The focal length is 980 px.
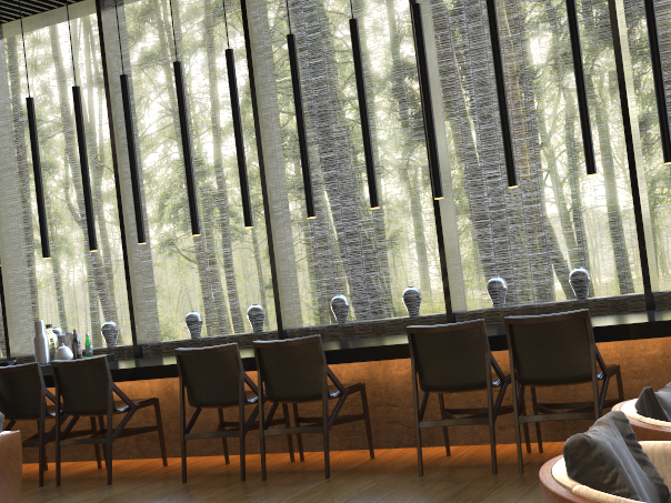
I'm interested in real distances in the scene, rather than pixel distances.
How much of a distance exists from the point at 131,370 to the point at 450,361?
2.56 metres

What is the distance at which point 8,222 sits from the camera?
9689 mm

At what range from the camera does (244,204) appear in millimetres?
6905

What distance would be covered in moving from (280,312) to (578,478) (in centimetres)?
608

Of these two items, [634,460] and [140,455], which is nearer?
[634,460]

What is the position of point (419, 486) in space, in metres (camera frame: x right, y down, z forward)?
(0.44, 1.23, 5.13)

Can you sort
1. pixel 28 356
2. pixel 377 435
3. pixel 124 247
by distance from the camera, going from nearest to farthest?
pixel 377 435
pixel 124 247
pixel 28 356

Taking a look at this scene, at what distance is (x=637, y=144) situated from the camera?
6.99 meters

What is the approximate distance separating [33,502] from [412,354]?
253cm

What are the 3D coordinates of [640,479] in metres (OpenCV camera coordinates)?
(0.72, 0.54, 2.28)

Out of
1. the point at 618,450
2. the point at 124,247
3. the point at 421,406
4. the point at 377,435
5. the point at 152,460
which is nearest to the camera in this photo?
the point at 618,450

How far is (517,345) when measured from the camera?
5249 millimetres

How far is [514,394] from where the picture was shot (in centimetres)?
521

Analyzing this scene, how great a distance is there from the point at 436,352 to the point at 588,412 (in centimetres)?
89

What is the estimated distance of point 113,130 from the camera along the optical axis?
8907mm

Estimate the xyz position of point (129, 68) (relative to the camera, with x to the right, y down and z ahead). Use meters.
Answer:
(-1.84, -1.64, 8.89)

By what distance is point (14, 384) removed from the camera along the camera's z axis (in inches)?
269

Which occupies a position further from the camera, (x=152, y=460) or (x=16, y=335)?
(x=16, y=335)

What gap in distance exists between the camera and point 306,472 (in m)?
5.95

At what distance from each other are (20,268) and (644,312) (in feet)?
20.3

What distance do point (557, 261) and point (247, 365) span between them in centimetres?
1462

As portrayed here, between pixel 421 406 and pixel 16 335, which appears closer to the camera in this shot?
pixel 421 406

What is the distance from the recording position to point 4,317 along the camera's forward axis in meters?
9.53
